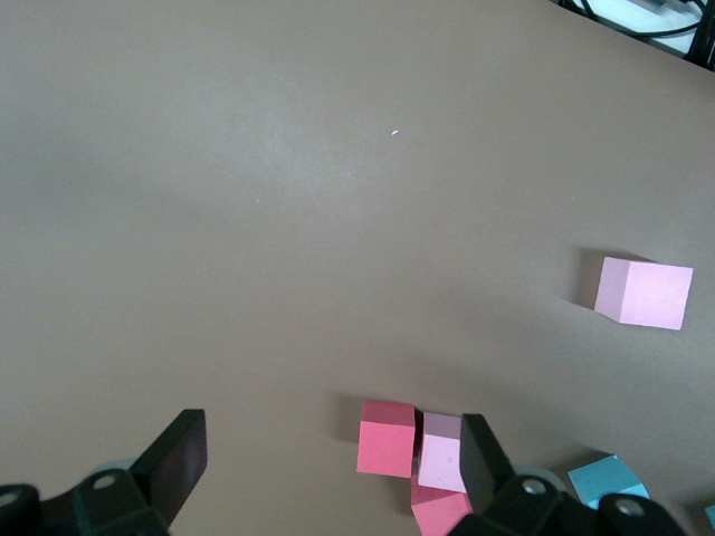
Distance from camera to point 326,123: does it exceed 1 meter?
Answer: no
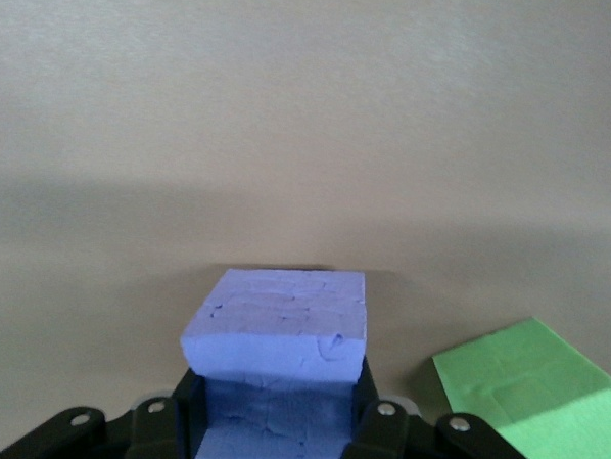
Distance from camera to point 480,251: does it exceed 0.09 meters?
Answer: yes
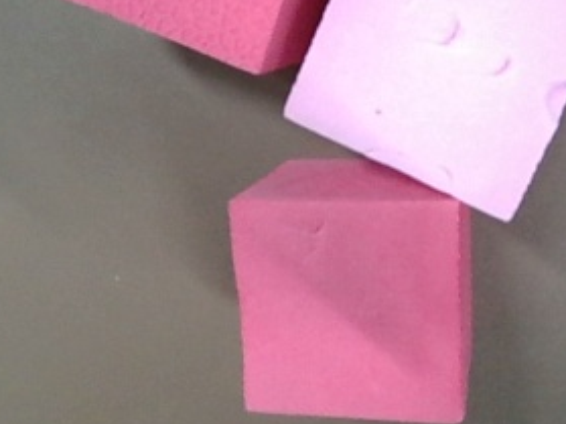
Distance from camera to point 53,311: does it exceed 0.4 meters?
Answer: no
